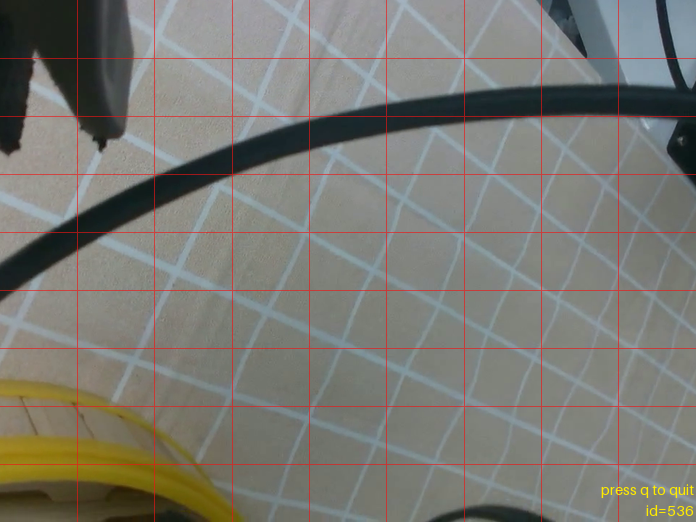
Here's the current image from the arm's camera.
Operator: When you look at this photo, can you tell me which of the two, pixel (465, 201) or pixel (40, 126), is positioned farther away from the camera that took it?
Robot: pixel (465, 201)
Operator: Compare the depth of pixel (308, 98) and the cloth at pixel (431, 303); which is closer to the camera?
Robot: pixel (308, 98)
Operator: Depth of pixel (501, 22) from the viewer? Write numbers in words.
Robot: three hundred sixty-one millimetres
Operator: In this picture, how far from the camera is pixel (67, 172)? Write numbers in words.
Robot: two hundred forty-two millimetres
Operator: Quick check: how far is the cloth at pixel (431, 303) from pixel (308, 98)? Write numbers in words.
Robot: one hundred thirty-four millimetres
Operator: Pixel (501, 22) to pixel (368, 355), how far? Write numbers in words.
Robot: one hundred ninety-four millimetres
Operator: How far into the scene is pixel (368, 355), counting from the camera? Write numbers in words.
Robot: three hundred forty-four millimetres
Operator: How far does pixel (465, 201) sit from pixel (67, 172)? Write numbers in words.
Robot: two hundred twelve millimetres
